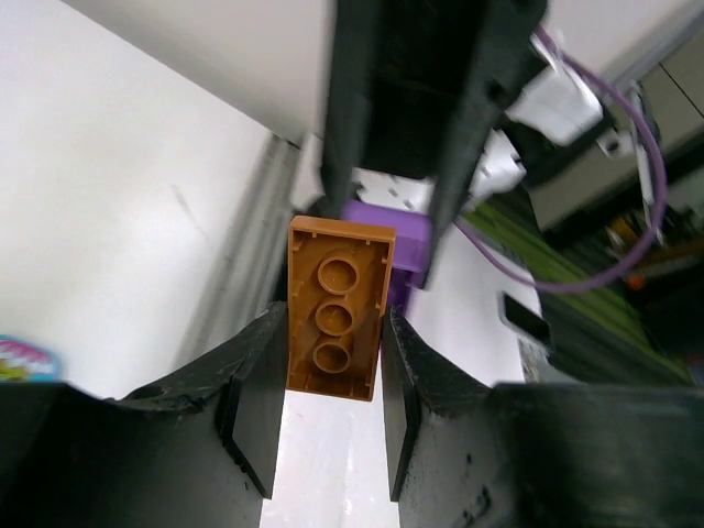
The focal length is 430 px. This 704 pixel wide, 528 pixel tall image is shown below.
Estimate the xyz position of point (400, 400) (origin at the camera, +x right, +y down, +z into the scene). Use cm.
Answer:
(0.9, 2.5, 8.3)

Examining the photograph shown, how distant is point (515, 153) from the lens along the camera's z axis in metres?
0.505

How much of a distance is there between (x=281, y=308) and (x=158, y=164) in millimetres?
488

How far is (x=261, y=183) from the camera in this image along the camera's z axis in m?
0.649

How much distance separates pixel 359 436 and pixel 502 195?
3.198m

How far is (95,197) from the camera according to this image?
474 millimetres

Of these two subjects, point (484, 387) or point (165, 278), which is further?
point (165, 278)

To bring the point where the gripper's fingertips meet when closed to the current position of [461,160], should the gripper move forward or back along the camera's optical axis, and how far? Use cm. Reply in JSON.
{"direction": "forward", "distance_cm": 1.9}

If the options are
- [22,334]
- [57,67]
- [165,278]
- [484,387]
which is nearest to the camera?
[484,387]

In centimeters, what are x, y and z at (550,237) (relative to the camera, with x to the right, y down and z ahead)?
(159.8, -24.9, 346.3)

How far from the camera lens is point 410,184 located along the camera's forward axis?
49.6 cm

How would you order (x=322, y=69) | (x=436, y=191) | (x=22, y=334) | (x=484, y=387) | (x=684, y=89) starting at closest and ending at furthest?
(x=484, y=387)
(x=436, y=191)
(x=22, y=334)
(x=322, y=69)
(x=684, y=89)

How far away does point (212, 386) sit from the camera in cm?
7.8

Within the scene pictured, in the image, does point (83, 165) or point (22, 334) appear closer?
point (22, 334)

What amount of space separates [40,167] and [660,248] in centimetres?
462.1

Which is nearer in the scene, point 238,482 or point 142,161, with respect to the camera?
point 238,482

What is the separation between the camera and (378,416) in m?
0.555

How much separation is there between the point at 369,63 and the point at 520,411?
162 mm

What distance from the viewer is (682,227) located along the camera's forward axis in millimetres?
3872

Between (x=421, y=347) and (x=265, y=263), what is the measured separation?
19.36 inches

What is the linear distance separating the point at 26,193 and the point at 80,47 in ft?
0.847

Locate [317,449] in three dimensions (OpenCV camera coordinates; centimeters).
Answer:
(-3.8, 20.1, 47.7)

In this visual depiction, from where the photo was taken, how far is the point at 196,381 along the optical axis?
81 mm

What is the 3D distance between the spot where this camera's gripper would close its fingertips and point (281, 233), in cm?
48.3

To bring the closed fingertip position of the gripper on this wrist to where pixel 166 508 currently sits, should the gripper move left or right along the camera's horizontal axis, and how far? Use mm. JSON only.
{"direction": "left", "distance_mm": 20}

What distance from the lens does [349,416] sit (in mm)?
526

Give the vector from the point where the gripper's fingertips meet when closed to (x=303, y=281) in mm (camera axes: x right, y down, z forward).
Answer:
(-9, -12, -12)
